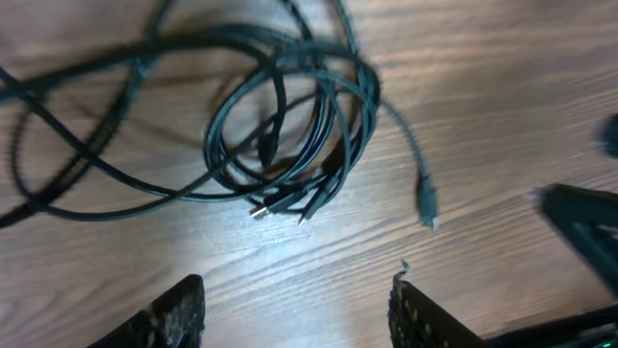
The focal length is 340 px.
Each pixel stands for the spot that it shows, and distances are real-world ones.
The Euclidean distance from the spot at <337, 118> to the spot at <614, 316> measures 43 centimeters.
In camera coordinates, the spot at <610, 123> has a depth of 17 centimeters.
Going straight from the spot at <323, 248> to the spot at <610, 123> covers 20 centimeters.
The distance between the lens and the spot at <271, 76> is 21 centimeters.
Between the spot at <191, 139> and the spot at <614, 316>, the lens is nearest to the spot at <191, 139>.
